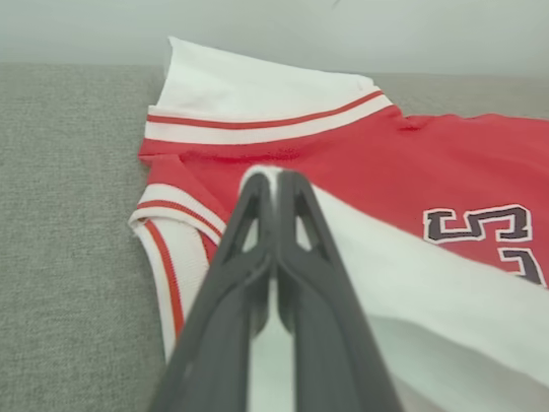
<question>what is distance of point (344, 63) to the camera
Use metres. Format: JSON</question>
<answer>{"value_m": 0.562}</answer>
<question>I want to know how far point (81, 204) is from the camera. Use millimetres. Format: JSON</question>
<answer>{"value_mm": 233}</answer>
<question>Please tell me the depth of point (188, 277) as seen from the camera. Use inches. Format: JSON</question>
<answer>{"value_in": 7.9}</answer>
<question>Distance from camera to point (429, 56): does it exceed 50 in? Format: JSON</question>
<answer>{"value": false}</answer>
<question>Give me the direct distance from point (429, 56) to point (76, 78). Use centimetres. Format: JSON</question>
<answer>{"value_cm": 43.3}</answer>
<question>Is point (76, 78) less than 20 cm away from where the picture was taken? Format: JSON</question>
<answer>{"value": false}</answer>
